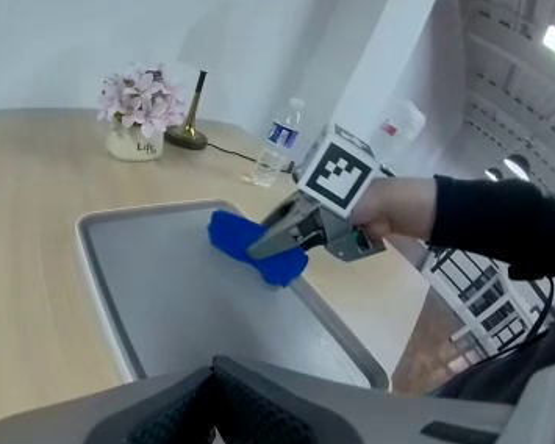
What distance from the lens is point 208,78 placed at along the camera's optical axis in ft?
2.820

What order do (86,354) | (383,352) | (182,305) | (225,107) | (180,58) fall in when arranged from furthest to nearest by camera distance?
1. (225,107)
2. (180,58)
3. (383,352)
4. (182,305)
5. (86,354)

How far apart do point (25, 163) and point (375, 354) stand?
690 mm

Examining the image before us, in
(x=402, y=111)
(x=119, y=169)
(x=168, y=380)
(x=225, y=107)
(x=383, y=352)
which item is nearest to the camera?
(x=168, y=380)

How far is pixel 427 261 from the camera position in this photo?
3.483 m

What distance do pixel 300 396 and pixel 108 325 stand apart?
0.176 metres

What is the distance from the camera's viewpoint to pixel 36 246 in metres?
0.186

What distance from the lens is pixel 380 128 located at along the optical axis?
5.529 feet

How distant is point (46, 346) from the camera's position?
125 millimetres

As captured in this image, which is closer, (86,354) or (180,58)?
(86,354)

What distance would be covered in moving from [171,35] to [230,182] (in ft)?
1.921

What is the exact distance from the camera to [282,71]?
1.084m

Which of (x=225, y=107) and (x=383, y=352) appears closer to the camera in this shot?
(x=383, y=352)

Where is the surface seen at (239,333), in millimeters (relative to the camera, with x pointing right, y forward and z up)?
(-37, 240, -123)

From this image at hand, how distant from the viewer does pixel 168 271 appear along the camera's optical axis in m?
0.253

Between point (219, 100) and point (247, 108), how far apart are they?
0.167 meters

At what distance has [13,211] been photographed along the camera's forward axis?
194 millimetres

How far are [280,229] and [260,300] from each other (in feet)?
0.314

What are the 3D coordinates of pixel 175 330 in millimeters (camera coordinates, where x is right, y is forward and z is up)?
(-97, 202, -109)

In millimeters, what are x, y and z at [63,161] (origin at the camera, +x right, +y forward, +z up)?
(-395, 326, 130)

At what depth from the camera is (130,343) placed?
0.544ft

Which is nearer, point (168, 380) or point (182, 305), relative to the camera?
point (168, 380)

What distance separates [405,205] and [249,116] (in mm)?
1015
